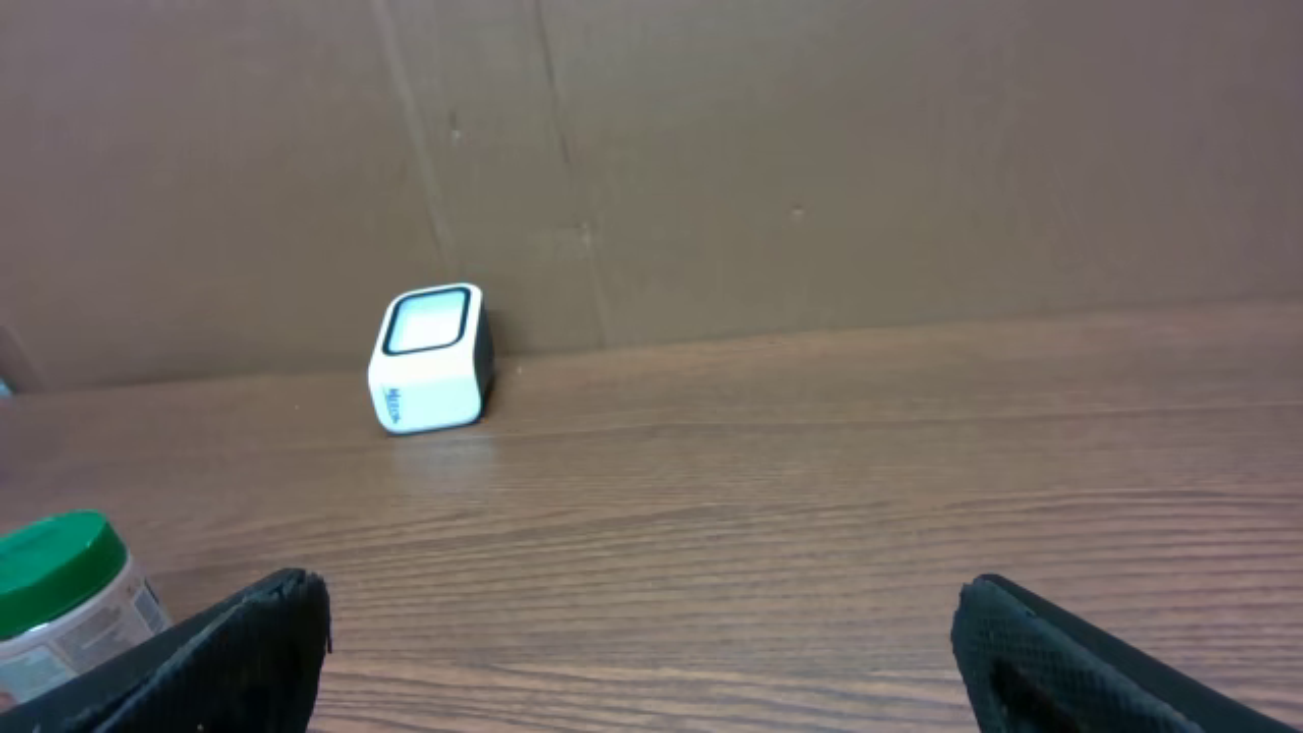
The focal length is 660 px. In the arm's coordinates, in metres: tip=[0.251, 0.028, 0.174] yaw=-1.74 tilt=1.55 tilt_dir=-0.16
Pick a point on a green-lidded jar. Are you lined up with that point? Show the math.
Green-lidded jar: at (84, 611)
Where the gripper would land, going straight down: below the picture
Gap right in the picture ≈ -0.298 m
Gap up in the picture ≈ 0.162 m
Picture right, in the arm's axes = (cos(yaw), sin(yaw)) = (cos(-1.74), sin(-1.74)) = (-0.168, -0.986)
Picture up, in the arm's axes = (-sin(yaw), cos(yaw)) = (0.986, -0.168)
Move = gap right · picture right + gap up · picture up = -0.298 · (-0.168, -0.986) + 0.162 · (0.986, -0.168) = (0.210, 0.267) m
New position = tip + move = (0.251, 0.028) + (0.210, 0.267) = (0.461, 0.295) m
Distance to move = √(0.210² + 0.267²) = 0.340 m
Lined up (within 0.02 m)? 0.340 ≥ 0.02, so no
